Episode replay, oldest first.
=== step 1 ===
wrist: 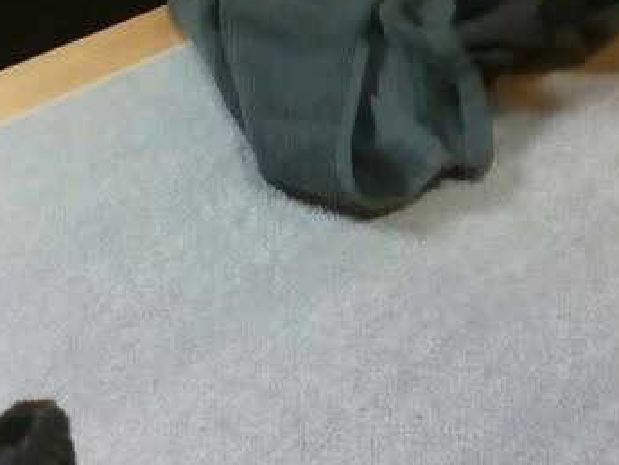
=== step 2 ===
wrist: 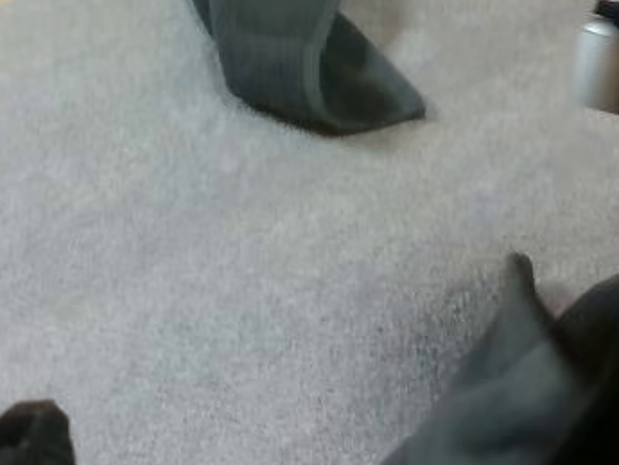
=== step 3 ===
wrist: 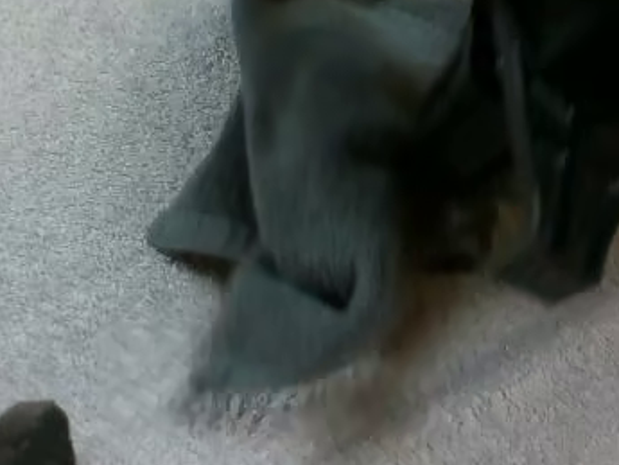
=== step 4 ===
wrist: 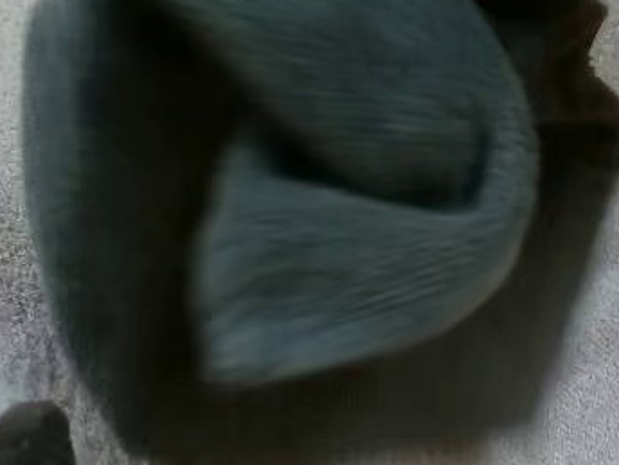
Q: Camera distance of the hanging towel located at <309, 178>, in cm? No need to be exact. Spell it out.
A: Twenty-two centimetres
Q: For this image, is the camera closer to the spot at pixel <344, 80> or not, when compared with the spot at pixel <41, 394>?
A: Yes
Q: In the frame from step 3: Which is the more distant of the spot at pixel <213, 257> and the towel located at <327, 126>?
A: The spot at pixel <213, 257>
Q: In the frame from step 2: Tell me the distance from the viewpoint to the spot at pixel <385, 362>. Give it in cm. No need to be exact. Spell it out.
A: Forty-nine centimetres
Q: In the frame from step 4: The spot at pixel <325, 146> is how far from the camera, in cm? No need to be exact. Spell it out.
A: Twenty-two centimetres
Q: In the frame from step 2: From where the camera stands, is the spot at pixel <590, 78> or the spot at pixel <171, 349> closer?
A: The spot at pixel <590, 78>
